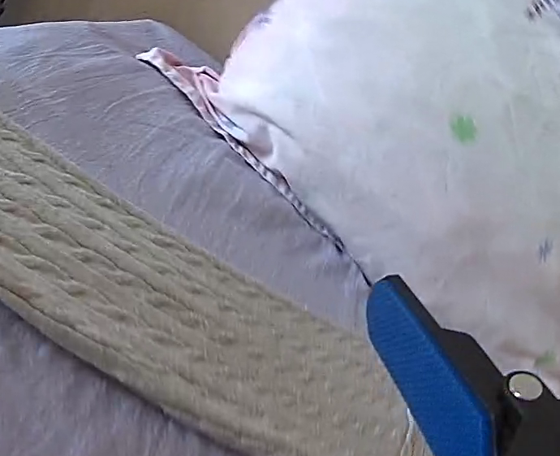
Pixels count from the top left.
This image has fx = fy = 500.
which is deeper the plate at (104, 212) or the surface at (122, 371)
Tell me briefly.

There isn't a plate in this view.

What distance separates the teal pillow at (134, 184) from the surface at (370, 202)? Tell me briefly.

I'd need a view that shows the teal pillow, and this one doesn't.

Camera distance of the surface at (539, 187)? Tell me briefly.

The z-distance from the camera to the surface at (539, 187) is 40.4 centimeters.

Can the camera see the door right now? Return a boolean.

false

